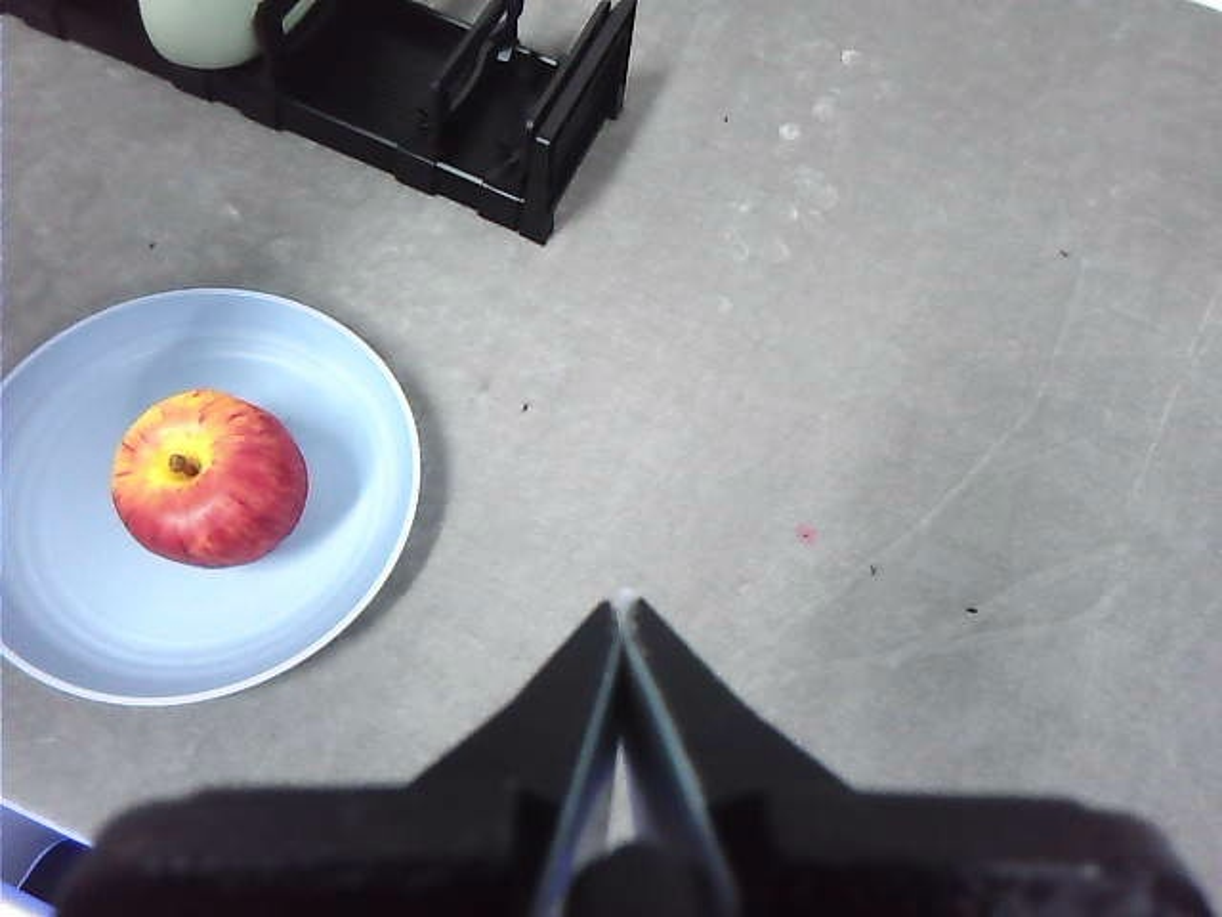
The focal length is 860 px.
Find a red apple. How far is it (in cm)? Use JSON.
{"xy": [212, 480], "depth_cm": 34.0}
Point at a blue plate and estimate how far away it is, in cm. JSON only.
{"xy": [327, 409], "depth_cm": 43.6}
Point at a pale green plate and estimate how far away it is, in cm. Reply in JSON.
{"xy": [201, 29], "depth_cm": 42.3}
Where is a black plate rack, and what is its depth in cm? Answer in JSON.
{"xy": [480, 115], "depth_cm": 50.8}
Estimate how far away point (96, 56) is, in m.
0.506
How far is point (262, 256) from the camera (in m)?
0.466
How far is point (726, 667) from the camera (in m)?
0.409
